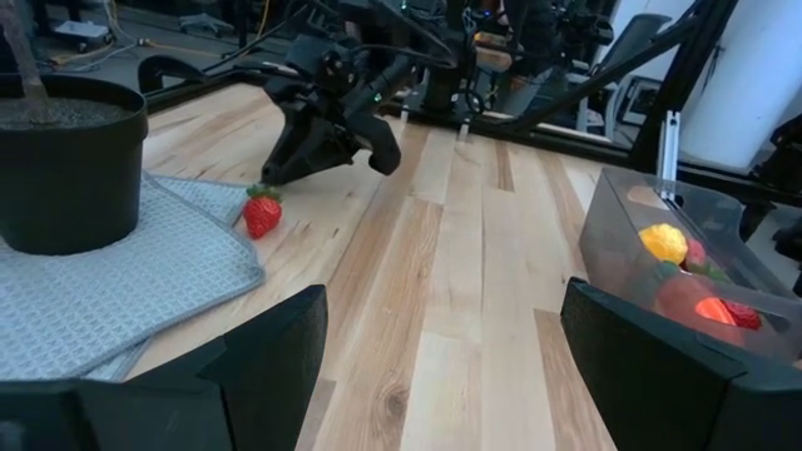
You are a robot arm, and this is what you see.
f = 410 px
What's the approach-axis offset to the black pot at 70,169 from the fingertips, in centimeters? About 15.8 cm, forward only.
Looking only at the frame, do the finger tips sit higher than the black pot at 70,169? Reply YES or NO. NO.
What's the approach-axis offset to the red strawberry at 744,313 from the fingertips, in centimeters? About 13.8 cm, forward only.
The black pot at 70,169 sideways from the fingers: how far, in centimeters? About 22.6 cm left.
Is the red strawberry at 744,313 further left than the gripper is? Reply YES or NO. NO
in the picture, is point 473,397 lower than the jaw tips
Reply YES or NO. YES.
